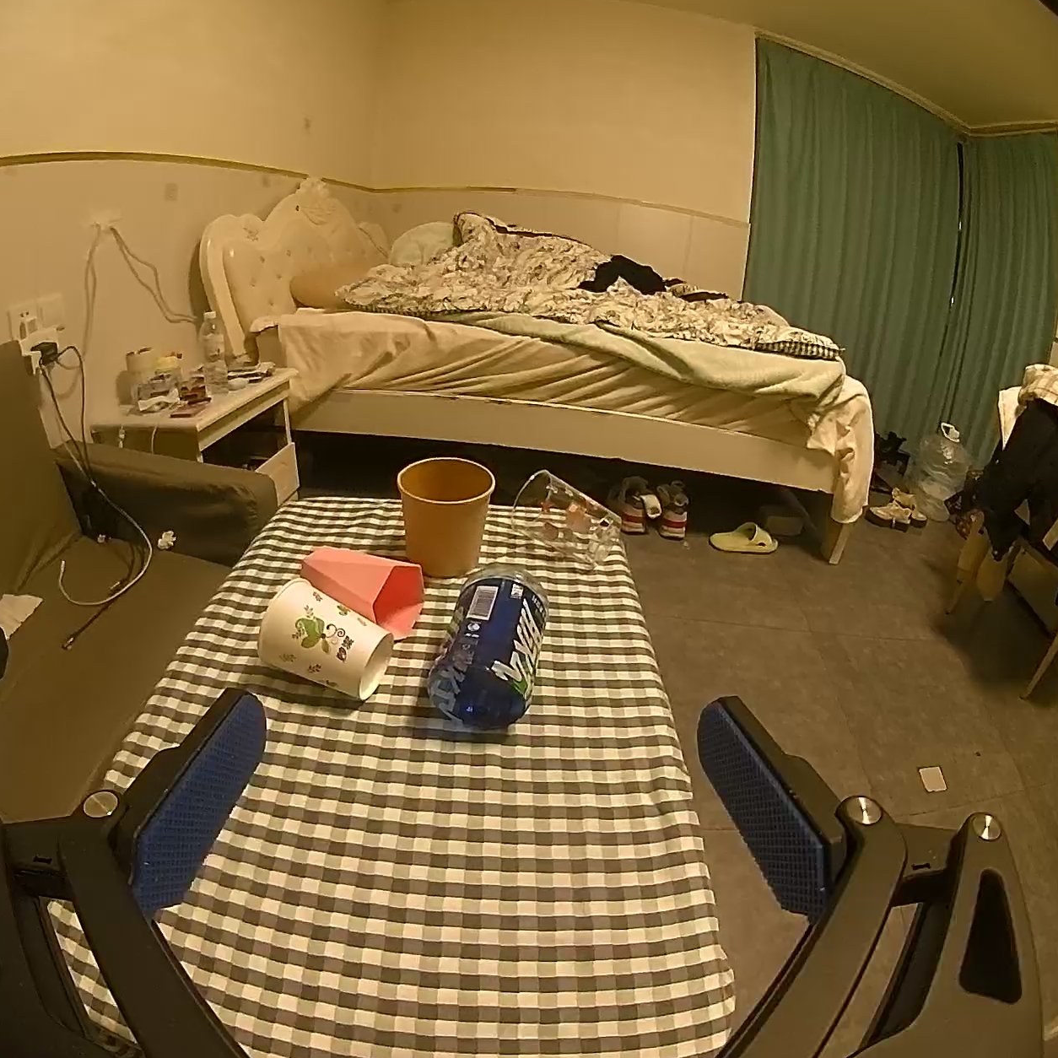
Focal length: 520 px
object length the brown paper cup @ (444, 544) (cm) = 11.7
farther one between the brown paper cup @ (444, 544) and the white cup @ (313, 635) = brown paper cup
gripper opening for the brown paper cup @ (444, 544) (cm) = 7.3
